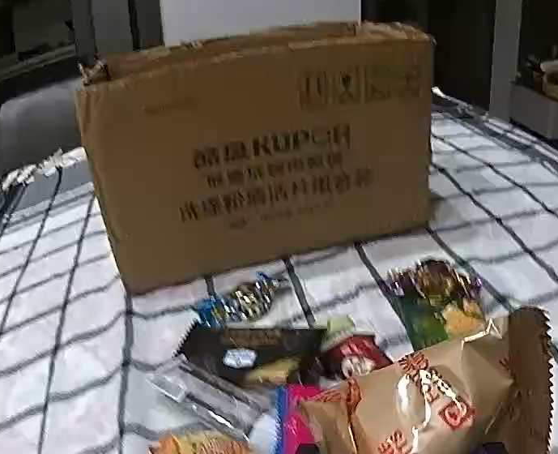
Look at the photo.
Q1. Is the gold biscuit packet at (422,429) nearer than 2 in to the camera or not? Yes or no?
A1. No.

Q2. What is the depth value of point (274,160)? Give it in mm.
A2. Roughly 324 mm.

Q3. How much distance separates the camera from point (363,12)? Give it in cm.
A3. Roughly 145.7 cm.

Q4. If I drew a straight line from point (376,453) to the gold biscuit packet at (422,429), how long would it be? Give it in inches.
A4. Roughly 0.5 in.

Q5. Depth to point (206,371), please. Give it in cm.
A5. Roughly 25.2 cm.

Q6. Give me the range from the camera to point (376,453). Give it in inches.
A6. Roughly 3.9 in.

